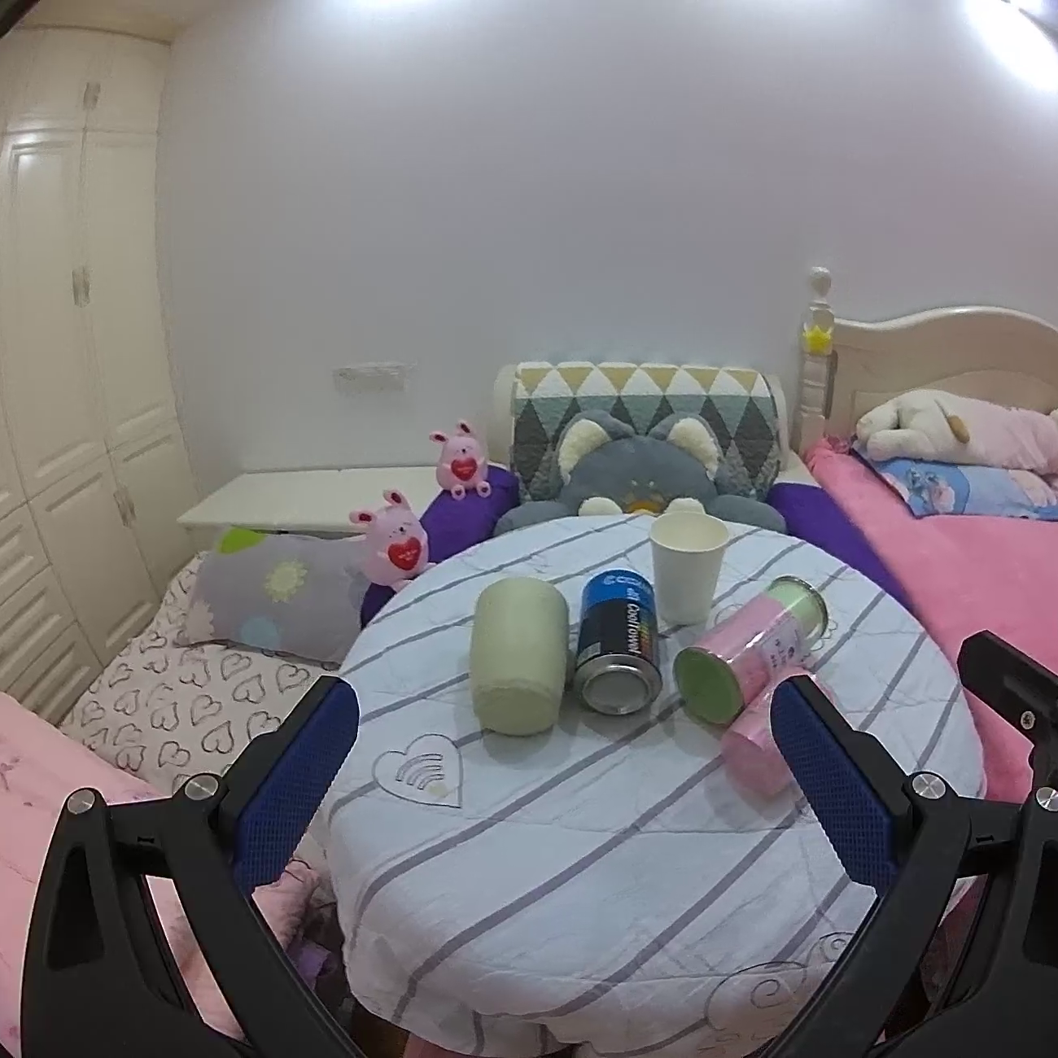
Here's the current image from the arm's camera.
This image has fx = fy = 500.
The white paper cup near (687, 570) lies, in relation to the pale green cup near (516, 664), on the right side of it in the image.
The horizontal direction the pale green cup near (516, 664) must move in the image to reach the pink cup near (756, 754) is right.
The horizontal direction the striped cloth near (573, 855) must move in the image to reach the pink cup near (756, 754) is right.
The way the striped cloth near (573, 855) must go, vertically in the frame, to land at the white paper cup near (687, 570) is up.
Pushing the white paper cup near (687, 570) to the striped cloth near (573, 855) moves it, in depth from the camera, closer
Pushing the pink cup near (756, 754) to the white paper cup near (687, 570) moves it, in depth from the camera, farther
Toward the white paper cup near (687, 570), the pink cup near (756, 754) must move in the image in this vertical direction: up.
